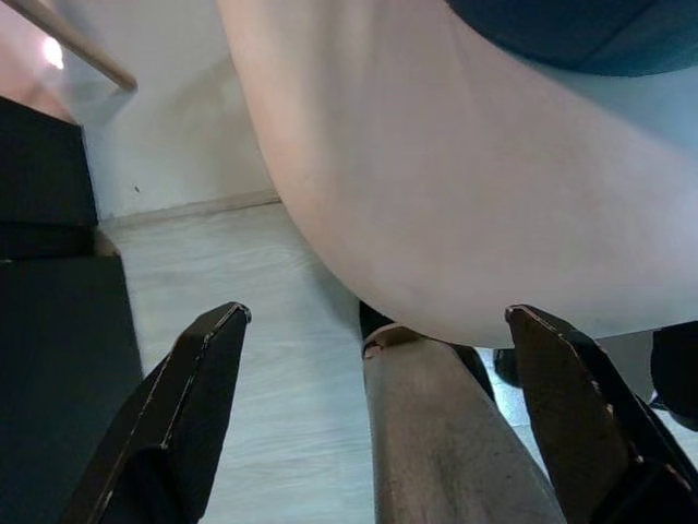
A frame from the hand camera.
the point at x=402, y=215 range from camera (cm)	20.6
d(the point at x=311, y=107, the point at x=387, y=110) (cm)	3.5
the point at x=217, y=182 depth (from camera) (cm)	60.1
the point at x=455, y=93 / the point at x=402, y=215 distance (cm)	6.0
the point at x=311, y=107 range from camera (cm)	20.4
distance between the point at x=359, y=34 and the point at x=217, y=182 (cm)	44.1
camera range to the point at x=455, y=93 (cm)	20.1
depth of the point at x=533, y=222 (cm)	20.2
